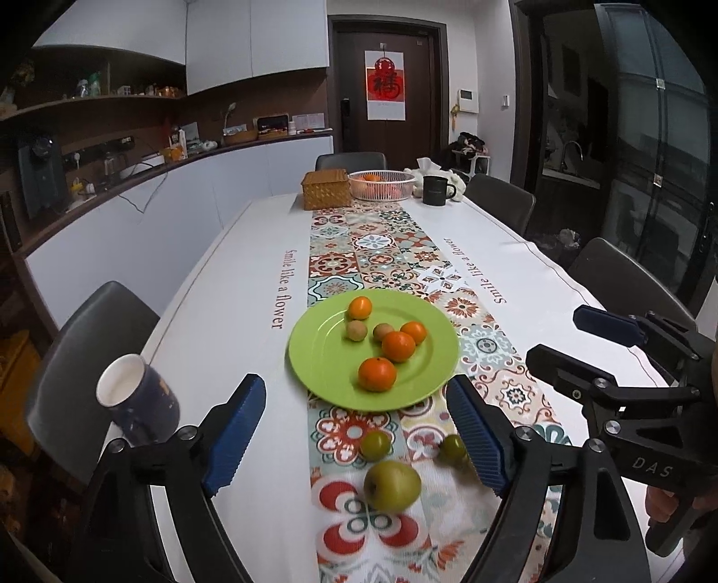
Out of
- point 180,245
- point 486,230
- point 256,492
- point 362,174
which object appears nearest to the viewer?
point 256,492

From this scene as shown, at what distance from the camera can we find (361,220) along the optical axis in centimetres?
76.1

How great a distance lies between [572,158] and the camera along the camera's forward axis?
1875 mm

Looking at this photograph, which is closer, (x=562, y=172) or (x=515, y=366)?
(x=515, y=366)

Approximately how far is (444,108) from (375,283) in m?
2.125

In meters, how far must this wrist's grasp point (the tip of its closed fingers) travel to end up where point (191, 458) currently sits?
0.085

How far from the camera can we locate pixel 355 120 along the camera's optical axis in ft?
6.315

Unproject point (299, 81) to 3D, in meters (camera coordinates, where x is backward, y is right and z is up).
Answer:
(-1.534, -0.417, 1.668)

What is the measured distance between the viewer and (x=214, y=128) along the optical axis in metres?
1.626

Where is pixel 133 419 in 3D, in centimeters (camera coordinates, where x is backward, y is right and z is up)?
(-19.2, -22.4, -11.6)

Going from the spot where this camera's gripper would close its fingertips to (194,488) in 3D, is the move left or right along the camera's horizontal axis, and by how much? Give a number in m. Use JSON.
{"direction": "left", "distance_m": 0.042}

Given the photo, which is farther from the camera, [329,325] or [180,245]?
[180,245]

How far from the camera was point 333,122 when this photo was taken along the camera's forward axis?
1.771 metres

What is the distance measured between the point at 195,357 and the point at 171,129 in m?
2.211

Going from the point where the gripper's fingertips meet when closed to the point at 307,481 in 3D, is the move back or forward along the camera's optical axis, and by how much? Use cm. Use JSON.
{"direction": "forward", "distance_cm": 9.0}

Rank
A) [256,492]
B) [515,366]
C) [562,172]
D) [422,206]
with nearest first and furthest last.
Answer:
[256,492]
[515,366]
[422,206]
[562,172]

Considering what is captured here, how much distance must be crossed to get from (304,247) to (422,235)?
0.292 metres

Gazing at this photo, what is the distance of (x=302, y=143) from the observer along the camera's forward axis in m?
1.619

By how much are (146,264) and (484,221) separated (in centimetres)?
131.8

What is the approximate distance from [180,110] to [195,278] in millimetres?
2032

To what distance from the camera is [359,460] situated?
23.9 centimetres

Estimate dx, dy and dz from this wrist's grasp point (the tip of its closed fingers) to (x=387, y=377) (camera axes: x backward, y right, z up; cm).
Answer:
(-15.2, 3.4, -4.2)

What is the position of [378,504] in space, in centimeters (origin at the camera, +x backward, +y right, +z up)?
(-17.6, 1.8, -15.8)

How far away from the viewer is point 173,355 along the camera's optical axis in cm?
35.7

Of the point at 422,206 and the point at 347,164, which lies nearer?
the point at 422,206

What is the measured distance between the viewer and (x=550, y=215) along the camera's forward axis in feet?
5.689

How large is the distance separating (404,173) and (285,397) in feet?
3.202
